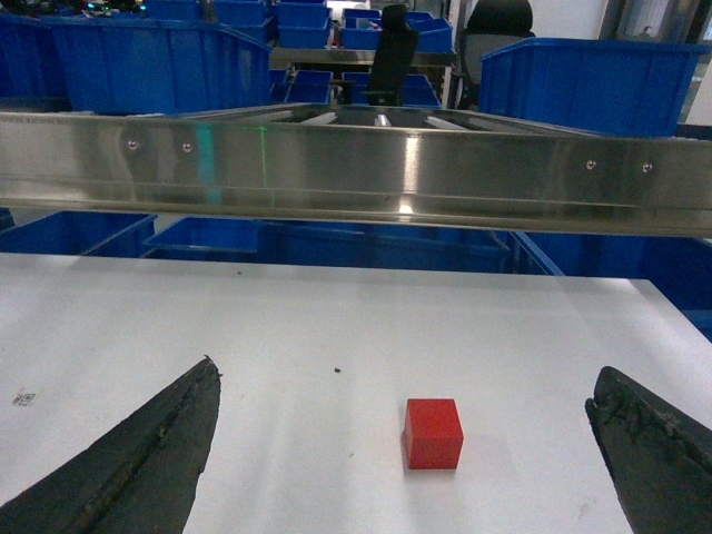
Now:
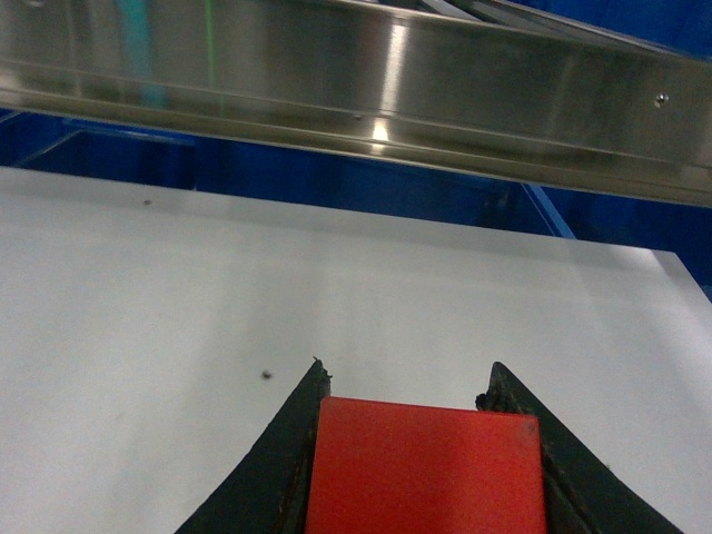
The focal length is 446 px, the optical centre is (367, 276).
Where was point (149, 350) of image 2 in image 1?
[255, 359]
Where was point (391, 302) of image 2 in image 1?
[421, 323]
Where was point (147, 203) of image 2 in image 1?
[239, 273]
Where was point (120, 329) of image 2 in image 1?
[234, 348]
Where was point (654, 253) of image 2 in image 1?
[630, 280]
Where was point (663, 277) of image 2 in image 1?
[637, 296]
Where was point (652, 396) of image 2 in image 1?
[630, 373]
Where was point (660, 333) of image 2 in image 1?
[636, 333]
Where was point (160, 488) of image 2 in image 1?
[276, 434]
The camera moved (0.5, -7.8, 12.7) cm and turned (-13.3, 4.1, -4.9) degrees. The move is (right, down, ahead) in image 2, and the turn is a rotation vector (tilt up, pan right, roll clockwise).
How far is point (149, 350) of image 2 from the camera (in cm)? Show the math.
In image 1: (255, 359)
Lens distortion: small
Without the rotation = (255, 359) rotated by (13.3, -4.1, 4.9) degrees = (220, 244)
Shift in y = 244 - 350 = -106 px
Pixels from centre = 244 - 276 = -32 px
Depth = (focal length * move down - pixels from centre * move ahead) / shift = (446 * (-7.8) - (-32) * 12.7) / (-106) = (-3478.8 - (-406.4)) / (-106) = -3072.4 / (-106) = 29.0 cm
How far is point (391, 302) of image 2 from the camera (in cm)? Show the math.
In image 1: (421, 323)
Lens distortion: small
Without the rotation = (421, 323) rotated by (13.3, -4.1, 4.9) degrees = (389, 222)
Shift in y = 222 - 302 = -80 px
Pixels from centre = 222 - 276 = -54 px
Depth = (focal length * move down - pixels from centre * move ahead) / shift = (446 * (-7.8) - (-54) * 12.7) / (-80) = (-3478.8 - (-685.8)) / (-80) = -2793 / (-80) = 34.9 cm
